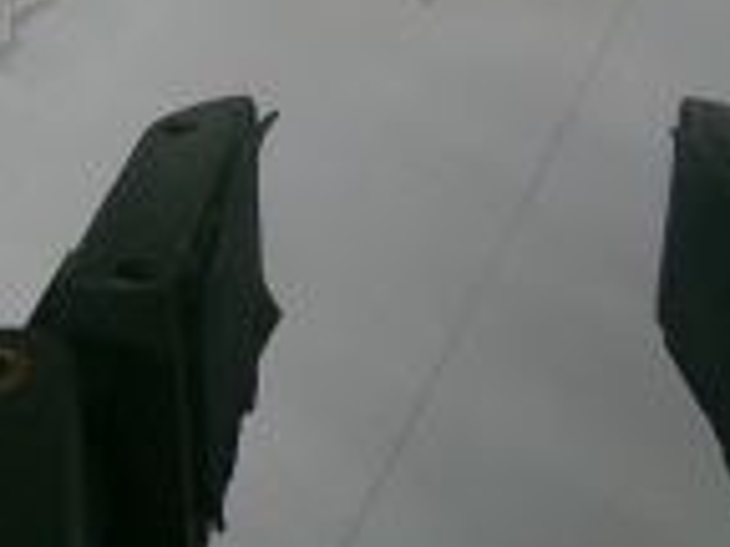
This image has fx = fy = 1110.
nearest pick (the spot at (159, 164), the spot at (88, 88)) - The spot at (159, 164)
d(the spot at (479, 270), the spot at (646, 215)) - 27 millimetres
the spot at (646, 215) z distance from camera - 167 millimetres
proximity winner the spot at (144, 179) vs the spot at (413, 113) - The spot at (144, 179)
depth reading for the spot at (240, 458) - 168 millimetres
